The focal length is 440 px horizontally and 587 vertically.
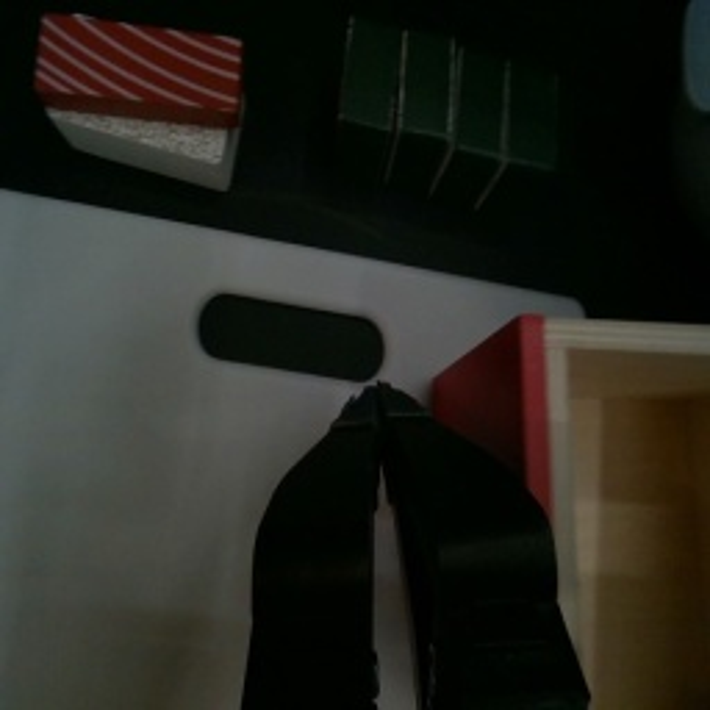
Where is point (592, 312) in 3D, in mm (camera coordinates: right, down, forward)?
(116, -16, 209)

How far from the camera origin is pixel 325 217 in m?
0.199

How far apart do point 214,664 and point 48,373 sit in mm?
109

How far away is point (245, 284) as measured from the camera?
7.40 inches

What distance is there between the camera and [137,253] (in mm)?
185

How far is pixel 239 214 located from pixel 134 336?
0.059m

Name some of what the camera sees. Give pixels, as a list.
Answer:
- red-and-white striped toy food (134,92)
- dark green sushi roll (445,106)
- wooden box (633,422)

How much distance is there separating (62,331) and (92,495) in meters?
0.052

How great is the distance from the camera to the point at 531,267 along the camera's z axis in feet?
0.682

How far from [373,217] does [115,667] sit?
17.3 cm

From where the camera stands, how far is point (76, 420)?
0.566 feet

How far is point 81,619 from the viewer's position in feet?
0.539

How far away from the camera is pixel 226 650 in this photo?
167 millimetres

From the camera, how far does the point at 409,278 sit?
19.7cm

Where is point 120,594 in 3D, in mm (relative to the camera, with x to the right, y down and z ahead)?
(-90, 70, 167)
